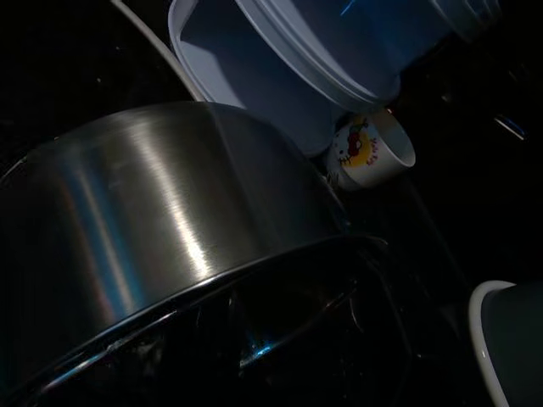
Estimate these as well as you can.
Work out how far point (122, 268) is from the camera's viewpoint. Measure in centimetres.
6.6cm
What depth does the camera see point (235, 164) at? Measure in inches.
3.2in
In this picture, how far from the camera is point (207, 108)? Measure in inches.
3.6in
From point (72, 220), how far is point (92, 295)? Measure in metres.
0.017m
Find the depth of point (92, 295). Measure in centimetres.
6.5cm
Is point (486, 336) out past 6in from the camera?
Yep
